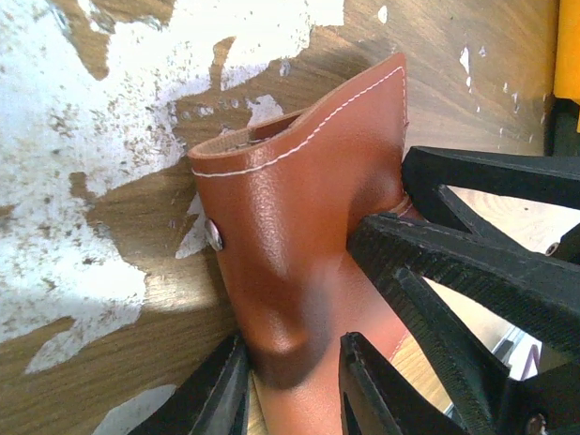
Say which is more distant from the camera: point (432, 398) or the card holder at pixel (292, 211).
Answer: It's point (432, 398).
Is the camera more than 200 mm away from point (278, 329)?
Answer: No.
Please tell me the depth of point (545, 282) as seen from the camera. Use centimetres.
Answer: The camera is 7.1 cm from point (545, 282).
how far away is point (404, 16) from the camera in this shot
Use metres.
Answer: 0.112 m or so.
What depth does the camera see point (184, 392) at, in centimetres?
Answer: Its depth is about 6.3 cm.
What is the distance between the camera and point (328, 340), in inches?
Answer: Around 3.8 in.
